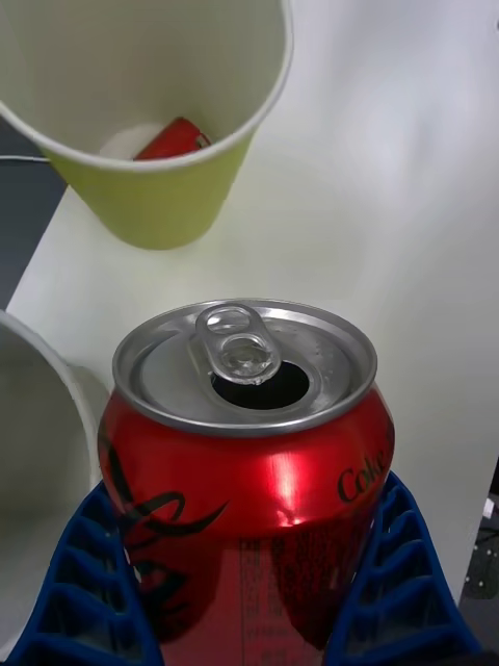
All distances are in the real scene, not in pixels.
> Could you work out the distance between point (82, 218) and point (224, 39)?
~24.3 cm
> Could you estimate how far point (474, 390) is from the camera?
~52.0 cm
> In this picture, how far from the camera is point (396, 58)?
~56.9 cm
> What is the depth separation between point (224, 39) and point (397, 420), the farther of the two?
~15.4 cm
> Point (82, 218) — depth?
~47.2 cm
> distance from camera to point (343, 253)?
~51.6 cm
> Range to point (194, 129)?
~46.8 cm
